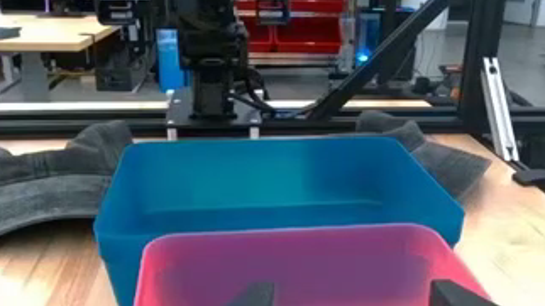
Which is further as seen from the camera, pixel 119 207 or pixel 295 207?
pixel 295 207

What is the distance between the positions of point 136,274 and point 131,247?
2.1 cm

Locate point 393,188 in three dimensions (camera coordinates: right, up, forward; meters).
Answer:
(0.115, -0.034, 0.516)

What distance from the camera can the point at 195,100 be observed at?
0.75 meters

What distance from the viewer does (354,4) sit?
149.90 inches

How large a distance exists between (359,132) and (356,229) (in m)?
0.38

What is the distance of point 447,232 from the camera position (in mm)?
390

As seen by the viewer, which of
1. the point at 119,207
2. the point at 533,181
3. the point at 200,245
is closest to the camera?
the point at 200,245

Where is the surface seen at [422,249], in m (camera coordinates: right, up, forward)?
(0.100, -0.064, 0.356)

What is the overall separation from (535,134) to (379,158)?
372 millimetres

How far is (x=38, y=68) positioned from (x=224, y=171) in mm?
1923

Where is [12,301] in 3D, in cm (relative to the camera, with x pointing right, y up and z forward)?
(-18.6, -10.7, 39.3)

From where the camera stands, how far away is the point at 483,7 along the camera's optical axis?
2.366ft

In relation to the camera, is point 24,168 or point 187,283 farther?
point 24,168

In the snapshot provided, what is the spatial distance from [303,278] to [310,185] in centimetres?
18.6

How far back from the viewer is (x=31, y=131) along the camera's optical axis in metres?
0.74

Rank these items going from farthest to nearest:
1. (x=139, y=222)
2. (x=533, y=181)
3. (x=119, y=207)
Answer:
(x=533, y=181) > (x=139, y=222) > (x=119, y=207)

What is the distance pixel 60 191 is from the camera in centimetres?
48.2

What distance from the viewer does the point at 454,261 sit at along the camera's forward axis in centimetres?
31.9

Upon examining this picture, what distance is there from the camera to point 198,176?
0.53 m

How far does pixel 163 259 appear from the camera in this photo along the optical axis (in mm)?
343

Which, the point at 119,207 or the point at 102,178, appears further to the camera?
the point at 102,178

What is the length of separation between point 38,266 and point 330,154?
10.83 inches
